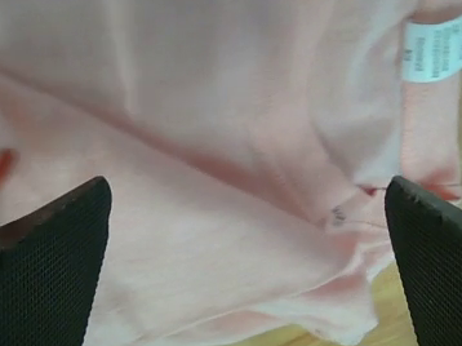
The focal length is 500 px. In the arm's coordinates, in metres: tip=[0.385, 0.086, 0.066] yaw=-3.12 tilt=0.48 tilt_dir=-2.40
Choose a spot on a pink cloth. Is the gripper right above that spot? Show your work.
Pink cloth: pixel (161, 5)
Spot straight below the gripper: (204, 119)
Gap right in the image ~ -0.012 m
Gap up in the image ~ 0.045 m
Image right, in the arm's axes = (cos(yaw), sin(yaw)) = (cos(-3.12), sin(-3.12)) = (-1.000, -0.022)
Image up, in the arm's axes = (-sin(yaw), cos(yaw)) = (0.022, -1.000)
Move = gap right * image right + gap up * image up = -0.012 * (-1.000, -0.022) + 0.045 * (0.022, -1.000) = (0.013, -0.045) m
Target = tip + move = (0.385, 0.086) + (0.013, -0.045) = (0.398, 0.041) m
Length of the move = sqrt(0.013**2 + (-0.045)**2) = 0.047 m
Lined up (within 0.02 m)? 0.047 >= 0.02, so no
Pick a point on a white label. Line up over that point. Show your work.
White label: pixel (436, 49)
Spot straight below the gripper: (204, 119)
Gap right in the image ~ 0.091 m
Gap up in the image ~ 0.019 m
Image right, in the arm's axes = (cos(yaw), sin(yaw)) = (cos(-3.12), sin(-3.12)) = (-1.000, -0.022)
Image up, in the arm's axes = (-sin(yaw), cos(yaw)) = (0.022, -1.000)
Move = gap right * image right + gap up * image up = 0.091 * (-1.000, -0.022) + 0.019 * (0.022, -1.000) = (-0.091, -0.021) m
Target = tip + move = (0.385, 0.086) + (-0.091, -0.021) = (0.294, 0.065) m
Length of the move = sqrt((-0.091)**2 + (-0.021)**2) = 0.093 m
Lined up before the move (within 0.02 m)? 0.093 >= 0.02, so no
